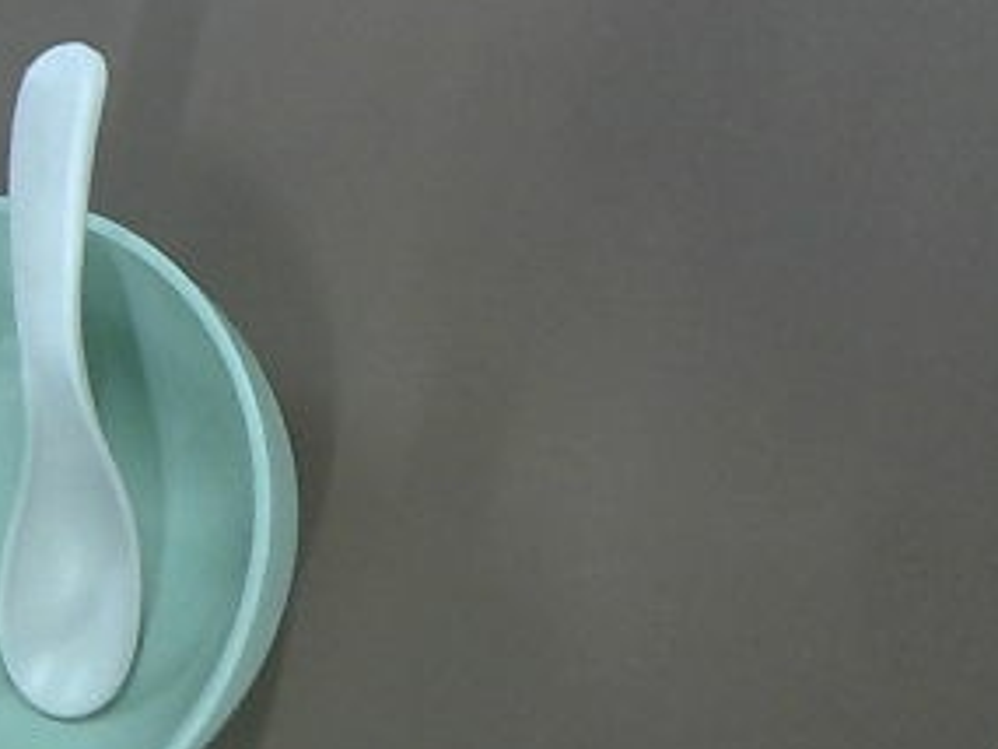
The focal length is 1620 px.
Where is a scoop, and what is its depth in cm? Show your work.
Pixel: (68, 596)
Endpoints: (68, 43), (68, 715)
Size in pixels = 715 - 43 = 672 px
Actual size ≈ 15.1 cm
Depth = focal length * actual size / size in pixels = 1620 * 15.1 / 672 = 36.4 cm
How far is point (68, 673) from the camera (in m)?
0.367
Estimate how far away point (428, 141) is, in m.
0.383
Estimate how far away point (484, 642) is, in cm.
35.5
